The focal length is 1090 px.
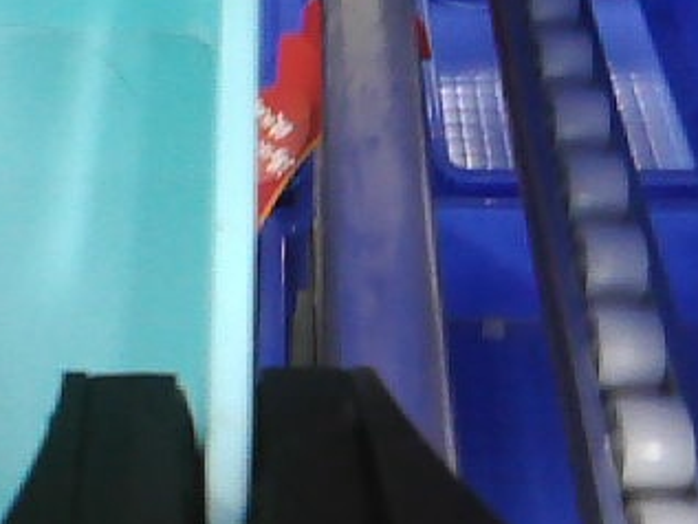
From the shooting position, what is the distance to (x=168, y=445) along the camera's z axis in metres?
0.10

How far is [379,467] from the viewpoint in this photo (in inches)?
3.78

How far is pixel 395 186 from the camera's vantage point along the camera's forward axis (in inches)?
15.85

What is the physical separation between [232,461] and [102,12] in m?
0.15

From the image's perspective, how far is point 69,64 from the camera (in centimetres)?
22.9

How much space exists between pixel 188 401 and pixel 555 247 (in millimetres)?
353

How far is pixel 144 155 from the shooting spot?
8.92 inches

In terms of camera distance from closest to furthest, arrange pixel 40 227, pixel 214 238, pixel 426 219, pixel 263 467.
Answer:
pixel 263 467 < pixel 214 238 < pixel 40 227 < pixel 426 219

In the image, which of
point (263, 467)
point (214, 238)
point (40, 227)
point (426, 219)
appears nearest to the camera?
point (263, 467)

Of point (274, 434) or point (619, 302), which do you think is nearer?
point (274, 434)

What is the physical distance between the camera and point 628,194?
457 millimetres

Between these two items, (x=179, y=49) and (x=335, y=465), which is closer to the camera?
(x=335, y=465)

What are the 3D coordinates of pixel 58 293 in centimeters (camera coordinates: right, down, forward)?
(-5.8, 0.7, 21.4)

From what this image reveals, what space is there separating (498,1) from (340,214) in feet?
0.64

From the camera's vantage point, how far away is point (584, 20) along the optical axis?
0.51 meters

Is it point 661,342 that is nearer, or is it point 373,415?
point 373,415

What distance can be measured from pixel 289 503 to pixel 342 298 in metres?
0.28

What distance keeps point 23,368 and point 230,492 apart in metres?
0.13

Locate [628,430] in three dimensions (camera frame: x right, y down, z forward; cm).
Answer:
(9.2, 5.5, 38.9)

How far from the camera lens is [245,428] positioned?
0.338 ft

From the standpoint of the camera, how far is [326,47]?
0.44m

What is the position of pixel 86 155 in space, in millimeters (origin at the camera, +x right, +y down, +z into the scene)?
(-55, -22, 223)

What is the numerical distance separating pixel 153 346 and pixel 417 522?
135 millimetres
